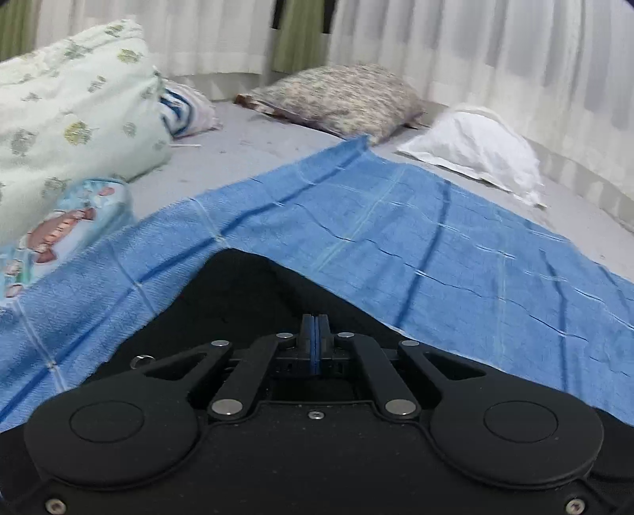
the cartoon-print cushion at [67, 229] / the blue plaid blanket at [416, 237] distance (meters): 0.407
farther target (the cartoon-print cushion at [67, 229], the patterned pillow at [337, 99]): patterned pillow
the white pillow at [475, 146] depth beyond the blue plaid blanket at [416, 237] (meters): 0.337
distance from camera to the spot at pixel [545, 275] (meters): 0.339
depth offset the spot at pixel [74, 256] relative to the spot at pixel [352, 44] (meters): -1.065
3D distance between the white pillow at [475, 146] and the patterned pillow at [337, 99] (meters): 0.424
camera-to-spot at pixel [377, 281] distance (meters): 0.294
